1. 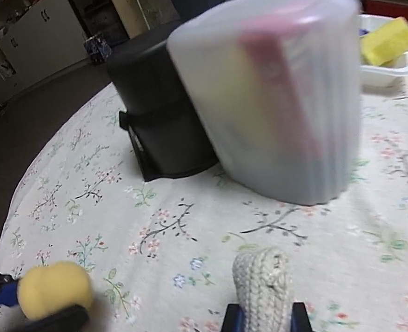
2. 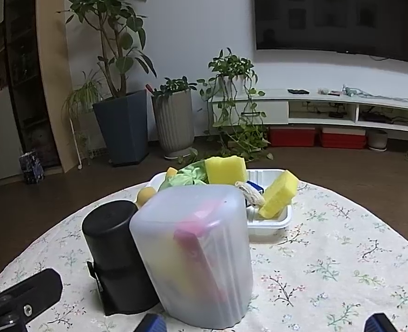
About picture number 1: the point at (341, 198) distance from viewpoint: 18 cm.
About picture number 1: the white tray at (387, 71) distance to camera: 22 cm.
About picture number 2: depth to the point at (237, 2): 193 cm.
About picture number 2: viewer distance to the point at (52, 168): 246 cm.
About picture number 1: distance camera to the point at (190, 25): 16 cm.
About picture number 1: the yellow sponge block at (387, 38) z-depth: 25 cm.
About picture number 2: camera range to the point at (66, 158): 243 cm.
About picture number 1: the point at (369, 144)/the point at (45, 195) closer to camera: The point at (369, 144).
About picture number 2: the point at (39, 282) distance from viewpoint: 12 cm.
